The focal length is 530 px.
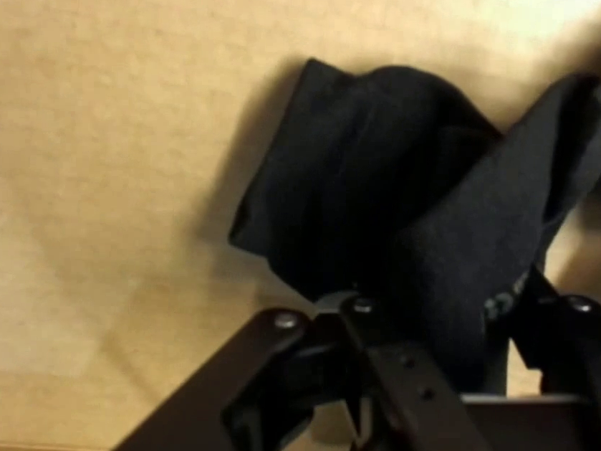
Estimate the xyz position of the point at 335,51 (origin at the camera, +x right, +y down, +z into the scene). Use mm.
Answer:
(10, -48, 146)

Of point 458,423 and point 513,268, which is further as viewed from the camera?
point 513,268

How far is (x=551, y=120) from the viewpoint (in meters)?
0.13

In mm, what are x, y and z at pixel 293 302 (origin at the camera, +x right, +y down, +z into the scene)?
(-2, 26, 178)

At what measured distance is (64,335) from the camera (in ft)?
0.59

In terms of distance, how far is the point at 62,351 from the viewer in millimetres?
183

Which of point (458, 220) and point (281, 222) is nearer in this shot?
point (458, 220)

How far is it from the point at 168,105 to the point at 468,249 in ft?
0.30

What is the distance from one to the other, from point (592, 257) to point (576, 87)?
2.82 inches

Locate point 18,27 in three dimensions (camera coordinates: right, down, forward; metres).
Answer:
(-0.072, -0.051, 0.144)

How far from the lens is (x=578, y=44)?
0.15m

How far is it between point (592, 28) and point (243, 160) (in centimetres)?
10.7

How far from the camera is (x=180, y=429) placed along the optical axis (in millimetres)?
88

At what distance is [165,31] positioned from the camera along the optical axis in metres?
0.14

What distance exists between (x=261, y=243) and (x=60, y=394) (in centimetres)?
9.3

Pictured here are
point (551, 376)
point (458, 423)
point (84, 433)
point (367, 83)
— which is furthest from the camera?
point (84, 433)

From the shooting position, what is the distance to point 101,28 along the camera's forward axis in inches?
5.66

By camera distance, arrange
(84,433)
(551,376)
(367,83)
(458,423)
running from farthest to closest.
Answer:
(84,433)
(367,83)
(551,376)
(458,423)

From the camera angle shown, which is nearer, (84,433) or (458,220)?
(458,220)

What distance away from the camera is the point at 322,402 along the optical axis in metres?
0.12

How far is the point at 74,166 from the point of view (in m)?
0.16

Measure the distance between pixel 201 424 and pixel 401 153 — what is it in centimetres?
9.5

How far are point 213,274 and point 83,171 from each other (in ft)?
0.16
